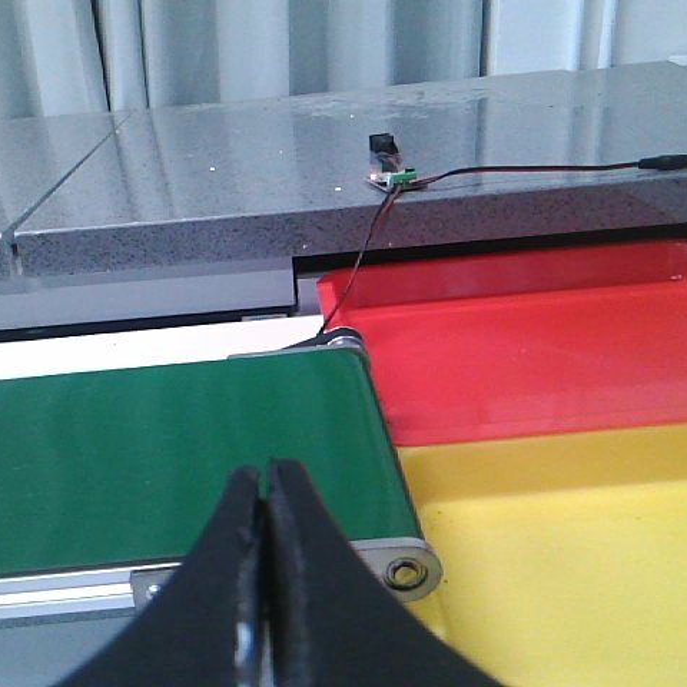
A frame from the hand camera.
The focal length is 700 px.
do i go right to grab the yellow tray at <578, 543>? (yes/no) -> yes
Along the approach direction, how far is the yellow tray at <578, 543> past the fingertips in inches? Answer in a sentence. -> Counting only the direction the gripper points, the yellow tray at <578, 543> is ahead of the jaw tips by 7.3 inches.
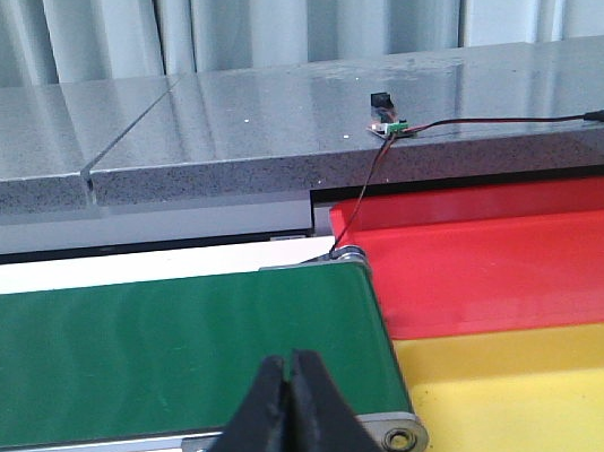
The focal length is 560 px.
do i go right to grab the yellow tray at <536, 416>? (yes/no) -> yes
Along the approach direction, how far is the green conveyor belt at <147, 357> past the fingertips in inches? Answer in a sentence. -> Counting only the direction the gripper points, the green conveyor belt at <147, 357> is ahead of the jaw tips by 7.0 inches.
